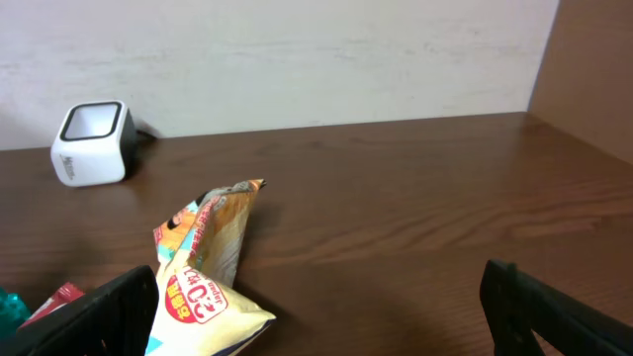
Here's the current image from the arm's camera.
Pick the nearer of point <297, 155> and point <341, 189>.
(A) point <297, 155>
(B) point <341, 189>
B
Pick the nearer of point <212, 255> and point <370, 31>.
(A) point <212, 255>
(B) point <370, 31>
A
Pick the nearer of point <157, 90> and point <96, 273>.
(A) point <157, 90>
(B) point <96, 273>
B
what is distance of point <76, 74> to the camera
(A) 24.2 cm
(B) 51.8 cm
B
